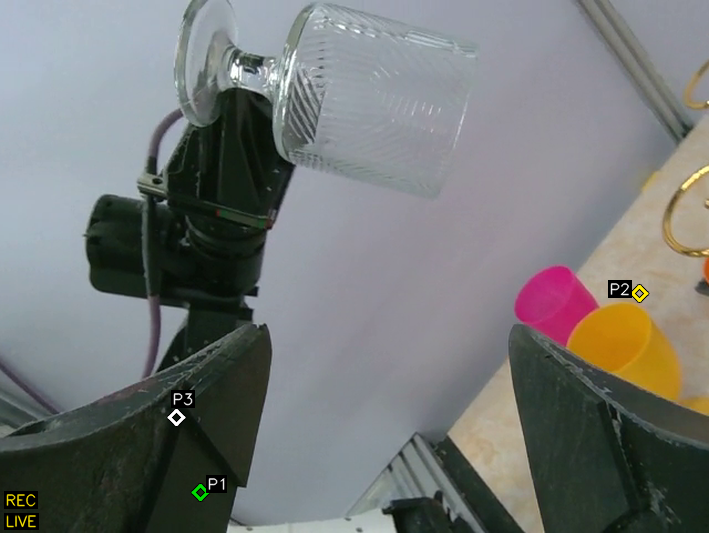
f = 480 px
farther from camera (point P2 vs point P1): point P2
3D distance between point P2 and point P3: 27 inches
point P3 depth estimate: 4 inches
